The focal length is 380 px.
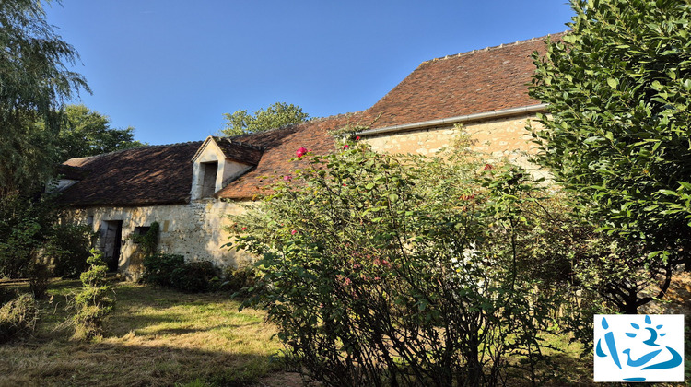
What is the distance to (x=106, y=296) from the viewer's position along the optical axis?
247 inches

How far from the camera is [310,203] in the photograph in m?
3.49

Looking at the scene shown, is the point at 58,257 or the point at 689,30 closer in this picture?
the point at 689,30

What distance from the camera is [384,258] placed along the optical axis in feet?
9.73

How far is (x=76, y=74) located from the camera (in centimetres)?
1081

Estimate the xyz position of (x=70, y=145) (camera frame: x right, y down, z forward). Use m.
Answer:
(-18.57, -3.27, 25.84)

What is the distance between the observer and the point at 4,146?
9.45m

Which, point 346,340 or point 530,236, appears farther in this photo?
point 530,236

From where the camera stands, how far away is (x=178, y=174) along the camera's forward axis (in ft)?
46.0

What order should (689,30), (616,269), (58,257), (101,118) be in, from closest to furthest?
(689,30), (616,269), (58,257), (101,118)

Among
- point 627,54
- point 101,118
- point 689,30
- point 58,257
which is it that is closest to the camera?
point 689,30

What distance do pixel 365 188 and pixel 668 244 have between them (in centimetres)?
255

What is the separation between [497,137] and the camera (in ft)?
26.5

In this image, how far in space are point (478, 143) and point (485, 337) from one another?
19.9ft

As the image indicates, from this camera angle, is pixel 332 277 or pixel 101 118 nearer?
pixel 332 277

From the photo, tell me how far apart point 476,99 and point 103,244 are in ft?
43.4

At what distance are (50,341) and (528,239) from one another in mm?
6667

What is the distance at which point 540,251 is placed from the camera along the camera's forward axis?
4051 mm

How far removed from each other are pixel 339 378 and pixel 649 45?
3.36 meters

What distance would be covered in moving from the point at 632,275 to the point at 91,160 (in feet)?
71.3

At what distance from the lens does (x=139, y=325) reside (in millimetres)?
6738

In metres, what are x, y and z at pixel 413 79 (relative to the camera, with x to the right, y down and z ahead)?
(2.05, -3.44, 11.58)

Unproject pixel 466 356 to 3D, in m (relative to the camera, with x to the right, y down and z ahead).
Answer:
(0.93, 1.24, 2.93)
